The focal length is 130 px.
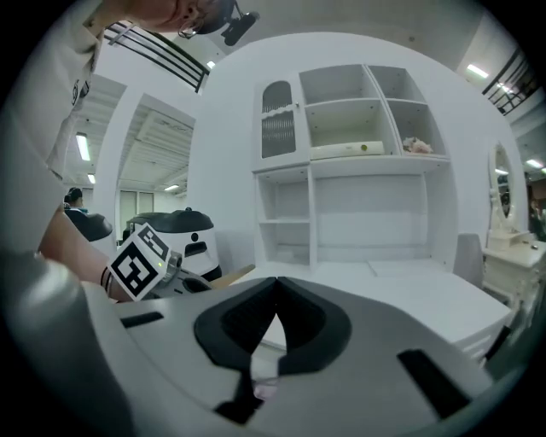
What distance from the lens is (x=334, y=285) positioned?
44.5 cm

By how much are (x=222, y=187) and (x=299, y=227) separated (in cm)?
75.4

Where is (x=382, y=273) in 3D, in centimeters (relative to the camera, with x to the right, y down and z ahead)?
(48.8, 26.1, 46.0)

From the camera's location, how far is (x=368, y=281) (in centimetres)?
43.0

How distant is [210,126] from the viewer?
1.172 meters

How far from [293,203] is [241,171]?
0.513 meters

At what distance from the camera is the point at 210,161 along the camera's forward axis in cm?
115.3

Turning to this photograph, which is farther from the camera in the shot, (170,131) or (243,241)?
(170,131)

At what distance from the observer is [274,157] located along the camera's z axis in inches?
23.11

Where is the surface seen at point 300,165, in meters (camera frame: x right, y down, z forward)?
(0.113, -0.230, 0.550)

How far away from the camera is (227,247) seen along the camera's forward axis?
3.525 ft

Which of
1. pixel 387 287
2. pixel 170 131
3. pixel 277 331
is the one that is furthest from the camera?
pixel 170 131

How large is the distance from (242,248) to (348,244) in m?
0.764

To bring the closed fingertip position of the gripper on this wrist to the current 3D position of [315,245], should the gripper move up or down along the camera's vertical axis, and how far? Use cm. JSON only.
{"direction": "down", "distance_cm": 7.5}

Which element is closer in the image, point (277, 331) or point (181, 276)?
point (181, 276)

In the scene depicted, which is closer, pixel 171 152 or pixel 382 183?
pixel 382 183

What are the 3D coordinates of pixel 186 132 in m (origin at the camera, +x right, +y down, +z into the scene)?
(-1.587, -1.493, 1.787)

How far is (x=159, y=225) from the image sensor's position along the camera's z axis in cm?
55.7

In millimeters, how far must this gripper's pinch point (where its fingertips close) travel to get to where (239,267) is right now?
1038

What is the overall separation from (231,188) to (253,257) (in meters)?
0.591

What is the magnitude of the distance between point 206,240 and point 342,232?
33.84 inches

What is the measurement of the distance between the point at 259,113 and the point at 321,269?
91.7cm

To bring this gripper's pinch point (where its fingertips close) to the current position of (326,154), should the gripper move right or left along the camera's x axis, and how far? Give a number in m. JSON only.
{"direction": "right", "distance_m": 0.225}

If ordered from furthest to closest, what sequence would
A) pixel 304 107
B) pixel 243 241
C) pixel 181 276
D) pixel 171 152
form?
pixel 171 152
pixel 243 241
pixel 304 107
pixel 181 276

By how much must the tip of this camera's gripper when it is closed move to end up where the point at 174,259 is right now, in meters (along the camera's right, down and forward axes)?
(-0.157, 0.017, 0.065)

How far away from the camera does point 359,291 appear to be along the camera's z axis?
37.6cm

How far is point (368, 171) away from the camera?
22.41 inches
